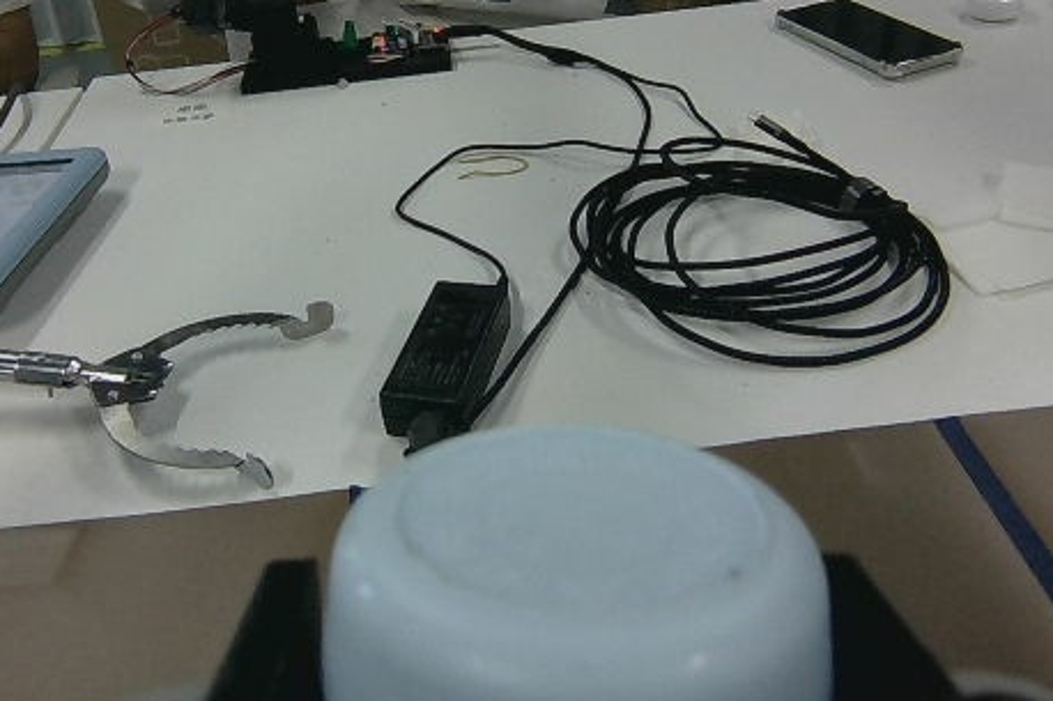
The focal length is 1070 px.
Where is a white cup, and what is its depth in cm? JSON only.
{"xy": [594, 598], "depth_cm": 12.3}
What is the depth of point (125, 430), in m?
0.570
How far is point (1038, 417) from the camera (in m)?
0.427
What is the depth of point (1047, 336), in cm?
58.7
